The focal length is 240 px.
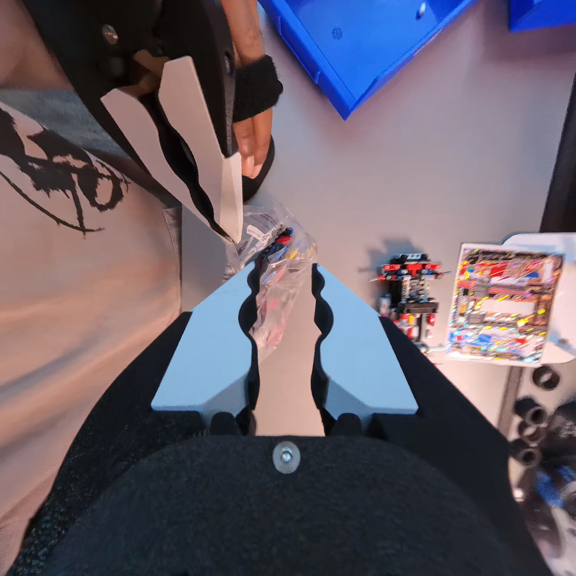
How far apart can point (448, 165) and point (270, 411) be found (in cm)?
50.0

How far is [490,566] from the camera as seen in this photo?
37 mm

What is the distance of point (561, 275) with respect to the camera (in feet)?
1.28

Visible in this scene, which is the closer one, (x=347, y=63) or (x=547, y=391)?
(x=347, y=63)

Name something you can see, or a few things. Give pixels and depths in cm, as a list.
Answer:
- shiny multicoloured sticker sheet (498, 307): 40.9 cm

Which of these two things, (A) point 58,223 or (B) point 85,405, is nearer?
(A) point 58,223

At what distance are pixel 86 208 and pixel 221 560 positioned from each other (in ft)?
1.12

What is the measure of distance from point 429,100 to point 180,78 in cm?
40.7

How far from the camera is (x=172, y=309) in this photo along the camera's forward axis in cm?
38.0

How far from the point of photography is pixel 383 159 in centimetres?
37.1

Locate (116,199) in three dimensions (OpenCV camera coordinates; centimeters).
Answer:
(-21.7, -11.2, 30.6)

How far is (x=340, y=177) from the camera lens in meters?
0.37

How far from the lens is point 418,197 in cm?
38.2

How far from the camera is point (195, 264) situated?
387 mm

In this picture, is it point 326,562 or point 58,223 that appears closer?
point 326,562

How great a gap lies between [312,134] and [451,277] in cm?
32.0

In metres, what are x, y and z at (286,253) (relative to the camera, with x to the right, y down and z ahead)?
(-0.001, -0.029, 0.208)

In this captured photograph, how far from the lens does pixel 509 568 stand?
3.7 centimetres
